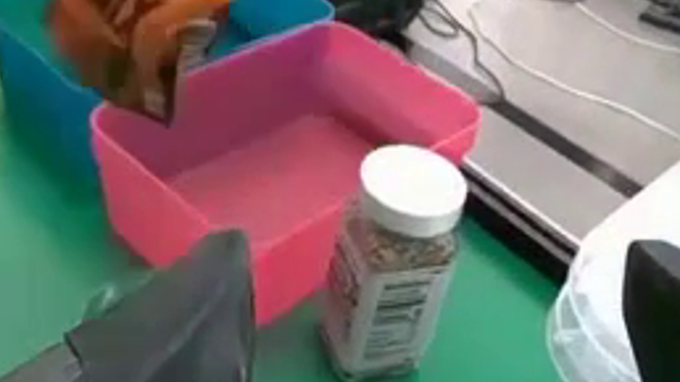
The spot at pixel (296, 293) sits 42 centimeters from the camera.
The spot at pixel (38, 230) has a depth from the camera of 45 centimeters.
Of the spot at pixel (596, 314) and the spot at pixel (436, 256), the one with the larger depth is the spot at pixel (436, 256).
As for the spot at pixel (88, 67) and the spot at pixel (341, 322), the farther away is the spot at pixel (341, 322).
The camera's distance to the spot at pixel (35, 256) comes out to 44 centimeters.
